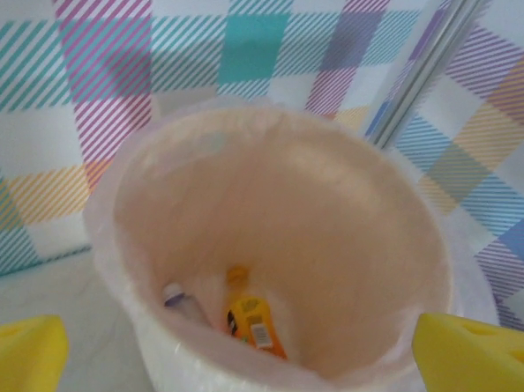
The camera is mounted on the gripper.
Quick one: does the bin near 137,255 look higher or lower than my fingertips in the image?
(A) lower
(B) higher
B
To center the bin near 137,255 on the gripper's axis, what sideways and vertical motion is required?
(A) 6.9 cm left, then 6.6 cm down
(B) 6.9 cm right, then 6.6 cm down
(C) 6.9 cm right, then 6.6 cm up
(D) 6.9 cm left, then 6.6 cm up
A
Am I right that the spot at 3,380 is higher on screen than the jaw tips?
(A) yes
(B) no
B
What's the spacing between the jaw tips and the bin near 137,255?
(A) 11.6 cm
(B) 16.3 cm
B
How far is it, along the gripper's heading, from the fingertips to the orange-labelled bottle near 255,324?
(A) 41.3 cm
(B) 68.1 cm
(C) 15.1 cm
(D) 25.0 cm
D
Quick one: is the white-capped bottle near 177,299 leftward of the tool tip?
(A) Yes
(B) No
A
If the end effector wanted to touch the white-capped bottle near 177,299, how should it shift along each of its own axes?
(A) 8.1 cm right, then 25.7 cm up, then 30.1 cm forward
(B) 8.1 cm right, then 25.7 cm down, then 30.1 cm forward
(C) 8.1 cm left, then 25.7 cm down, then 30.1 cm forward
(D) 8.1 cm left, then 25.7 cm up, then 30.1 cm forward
C
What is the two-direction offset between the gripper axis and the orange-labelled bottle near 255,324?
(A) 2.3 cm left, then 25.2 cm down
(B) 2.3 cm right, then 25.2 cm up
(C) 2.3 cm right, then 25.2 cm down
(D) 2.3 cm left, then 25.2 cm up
C
